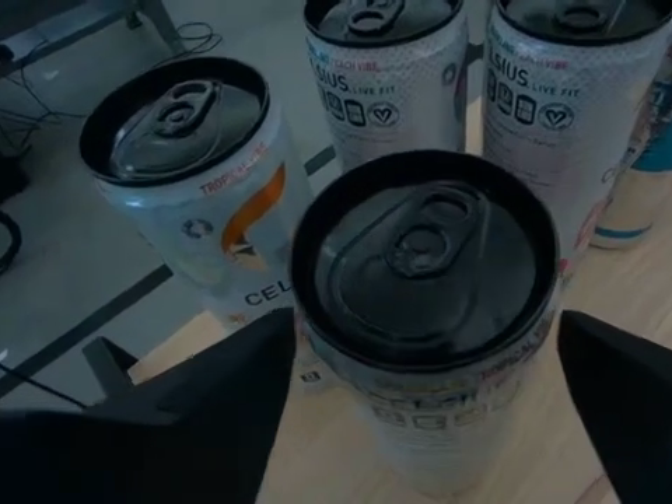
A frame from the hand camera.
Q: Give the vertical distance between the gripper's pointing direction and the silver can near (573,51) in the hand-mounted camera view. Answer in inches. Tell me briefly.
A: Offset is 2.6 inches up.
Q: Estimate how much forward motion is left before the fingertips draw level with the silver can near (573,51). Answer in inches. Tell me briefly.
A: Something like 1.8 inches.
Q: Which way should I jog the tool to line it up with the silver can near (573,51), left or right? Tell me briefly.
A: Confirmed: right.
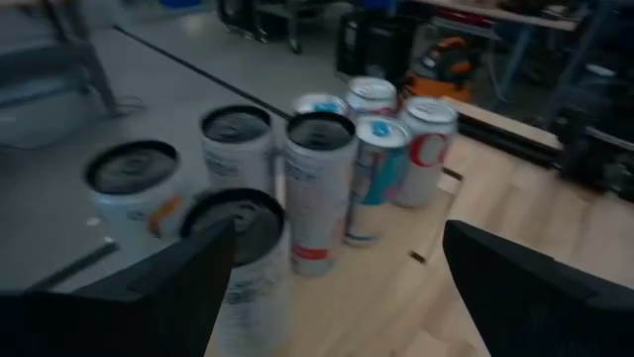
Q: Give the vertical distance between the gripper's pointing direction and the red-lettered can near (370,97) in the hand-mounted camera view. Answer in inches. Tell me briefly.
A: Offset is 0.8 inches up.
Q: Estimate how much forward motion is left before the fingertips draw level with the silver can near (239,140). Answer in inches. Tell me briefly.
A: Something like 5.0 inches.
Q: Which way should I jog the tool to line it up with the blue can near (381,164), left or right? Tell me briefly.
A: Confirmed: right.
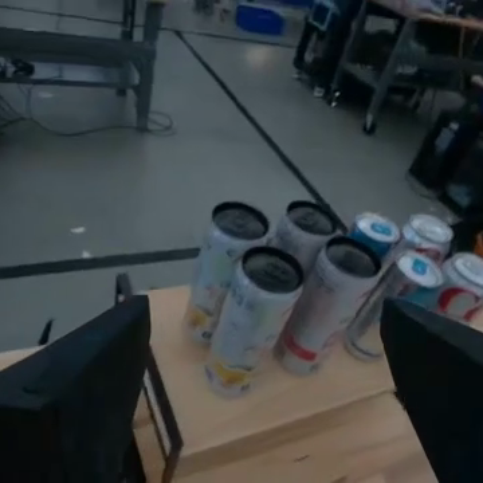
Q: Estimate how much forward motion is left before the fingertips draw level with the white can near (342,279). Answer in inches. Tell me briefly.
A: Something like 9.9 inches.
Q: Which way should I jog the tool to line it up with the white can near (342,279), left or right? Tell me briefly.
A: Confirmed: right.
